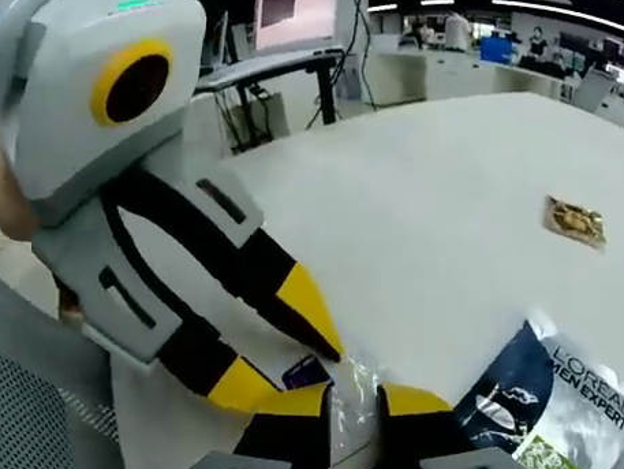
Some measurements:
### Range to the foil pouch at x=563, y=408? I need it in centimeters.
7.8

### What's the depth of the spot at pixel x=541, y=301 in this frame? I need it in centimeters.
13.4

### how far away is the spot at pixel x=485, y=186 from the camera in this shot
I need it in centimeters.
24.8

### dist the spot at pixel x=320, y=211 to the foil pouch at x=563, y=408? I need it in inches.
9.2

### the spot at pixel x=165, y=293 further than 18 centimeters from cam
No.

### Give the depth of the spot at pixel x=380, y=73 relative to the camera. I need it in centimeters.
302.8

